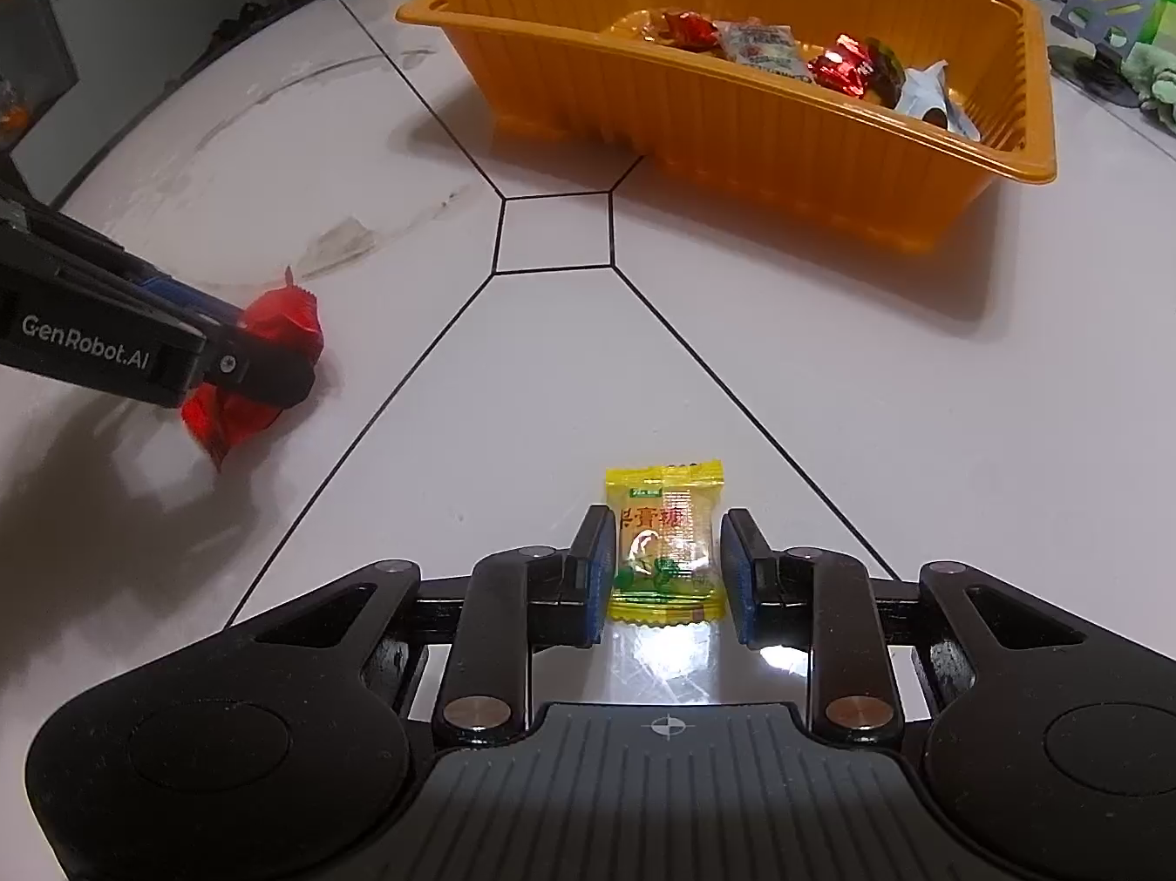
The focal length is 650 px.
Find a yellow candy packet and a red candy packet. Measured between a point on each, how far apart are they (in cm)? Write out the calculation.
Yellow candy packet: at (666, 506), depth ≈ 14.9 cm
Red candy packet: at (220, 420), depth ≈ 17.7 cm
Gap in the image plane ≈ 14.7 cm
Depth gap = 17.7 - 14.9 = 2.8 cm
Total distance = sqrt(gap in the image plane^2 + depth gap^2) = sqrt(14.7^2 + 2.8^2) = 15.0 cm
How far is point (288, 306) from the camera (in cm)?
18.2
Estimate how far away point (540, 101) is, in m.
0.27
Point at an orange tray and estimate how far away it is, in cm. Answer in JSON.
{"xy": [782, 125], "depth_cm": 22.1}
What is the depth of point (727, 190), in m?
0.27
